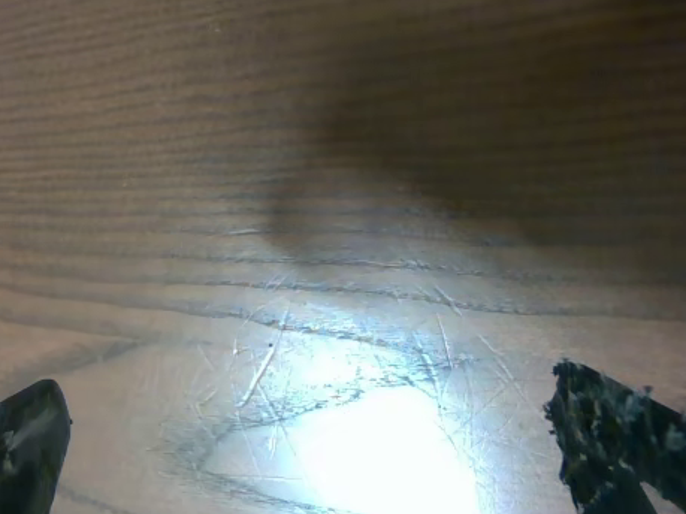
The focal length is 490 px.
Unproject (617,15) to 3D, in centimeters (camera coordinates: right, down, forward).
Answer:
(6.8, -6.0, 12.6)

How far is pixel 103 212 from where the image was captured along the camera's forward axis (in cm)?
16.2

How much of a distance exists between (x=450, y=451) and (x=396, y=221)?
0.240 feet

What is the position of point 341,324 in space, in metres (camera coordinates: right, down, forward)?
(-0.001, 0.021, 0.153)

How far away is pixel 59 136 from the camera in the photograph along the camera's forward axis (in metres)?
0.160

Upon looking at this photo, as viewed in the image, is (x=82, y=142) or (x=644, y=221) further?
(x=82, y=142)

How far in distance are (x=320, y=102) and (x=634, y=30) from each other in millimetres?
81

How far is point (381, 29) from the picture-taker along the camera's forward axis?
0.136 meters

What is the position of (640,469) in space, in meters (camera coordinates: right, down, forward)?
(0.044, 0.032, 0.077)

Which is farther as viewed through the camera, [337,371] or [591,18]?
[337,371]

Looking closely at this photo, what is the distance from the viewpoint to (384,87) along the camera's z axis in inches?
5.45

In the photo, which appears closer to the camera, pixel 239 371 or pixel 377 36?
pixel 377 36

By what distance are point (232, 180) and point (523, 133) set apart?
0.086 metres

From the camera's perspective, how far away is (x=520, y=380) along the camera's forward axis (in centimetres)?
14.6

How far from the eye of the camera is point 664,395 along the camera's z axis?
140mm

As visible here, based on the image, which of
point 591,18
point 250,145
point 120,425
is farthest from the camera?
point 120,425

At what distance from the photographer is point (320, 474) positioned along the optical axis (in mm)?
163

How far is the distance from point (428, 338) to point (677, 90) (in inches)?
3.54

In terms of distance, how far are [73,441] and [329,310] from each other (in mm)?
119

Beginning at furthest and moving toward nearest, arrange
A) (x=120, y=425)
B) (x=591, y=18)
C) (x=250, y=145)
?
(x=120, y=425) > (x=250, y=145) > (x=591, y=18)

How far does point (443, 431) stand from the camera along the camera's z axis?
0.153m

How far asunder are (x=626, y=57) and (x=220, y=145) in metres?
0.113

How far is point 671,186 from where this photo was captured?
0.130m
